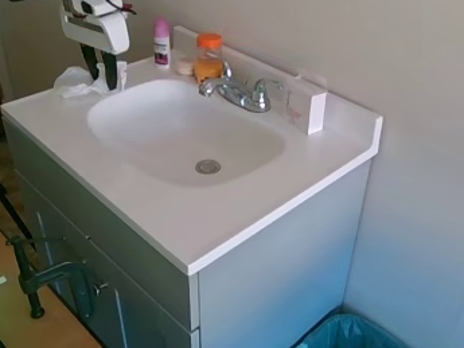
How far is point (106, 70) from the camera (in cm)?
110.4
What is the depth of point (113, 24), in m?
1.017
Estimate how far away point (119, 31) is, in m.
1.027
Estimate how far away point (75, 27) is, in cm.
110.4
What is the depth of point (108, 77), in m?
1.113
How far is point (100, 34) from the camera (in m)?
1.043
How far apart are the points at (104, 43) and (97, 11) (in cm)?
7.2
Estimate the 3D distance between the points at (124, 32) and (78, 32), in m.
0.133
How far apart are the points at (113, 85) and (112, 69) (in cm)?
3.8
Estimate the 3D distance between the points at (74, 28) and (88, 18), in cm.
9.9
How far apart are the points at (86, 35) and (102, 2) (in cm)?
10.5
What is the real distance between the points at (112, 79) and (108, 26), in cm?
14.0
